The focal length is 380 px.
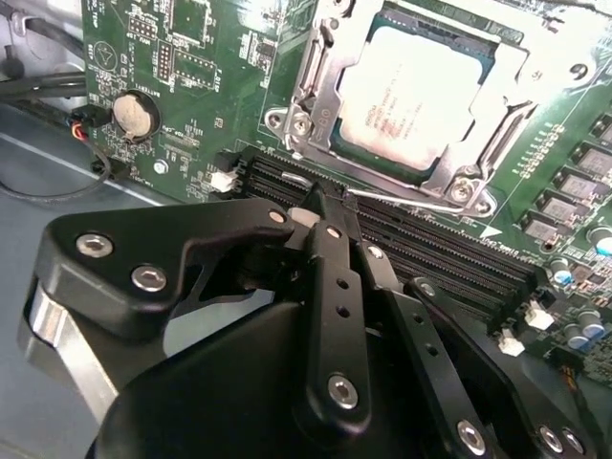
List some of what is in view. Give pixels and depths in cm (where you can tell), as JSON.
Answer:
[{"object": "cpu cover", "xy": [335, 76], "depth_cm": 13.9}, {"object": "thin wire locking lever", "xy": [425, 205]}, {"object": "green board", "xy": [191, 67], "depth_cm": 16.1}, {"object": "coin battery", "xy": [135, 112], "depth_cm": 17.4}]

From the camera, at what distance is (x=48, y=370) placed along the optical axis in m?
0.077

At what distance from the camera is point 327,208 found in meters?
0.135

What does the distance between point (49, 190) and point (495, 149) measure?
20.2 centimetres

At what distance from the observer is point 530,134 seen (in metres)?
0.136

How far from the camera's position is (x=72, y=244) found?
0.067 metres

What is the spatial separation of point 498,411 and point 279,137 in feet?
0.412

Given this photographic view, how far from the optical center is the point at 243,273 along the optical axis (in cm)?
10.7

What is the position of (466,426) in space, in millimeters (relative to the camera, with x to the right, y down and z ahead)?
(29, 35, 67)

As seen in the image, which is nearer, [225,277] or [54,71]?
[225,277]

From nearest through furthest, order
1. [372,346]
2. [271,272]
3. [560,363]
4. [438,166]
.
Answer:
1. [372,346]
2. [271,272]
3. [438,166]
4. [560,363]

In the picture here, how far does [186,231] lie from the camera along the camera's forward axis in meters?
0.086

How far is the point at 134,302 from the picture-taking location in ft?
0.210

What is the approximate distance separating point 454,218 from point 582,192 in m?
0.046

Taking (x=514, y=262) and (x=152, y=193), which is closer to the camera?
(x=514, y=262)

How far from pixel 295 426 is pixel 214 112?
0.465ft

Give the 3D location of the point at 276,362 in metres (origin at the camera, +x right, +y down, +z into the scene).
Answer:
(-0.005, 0.025, 0.071)

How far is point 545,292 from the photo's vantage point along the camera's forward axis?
153mm
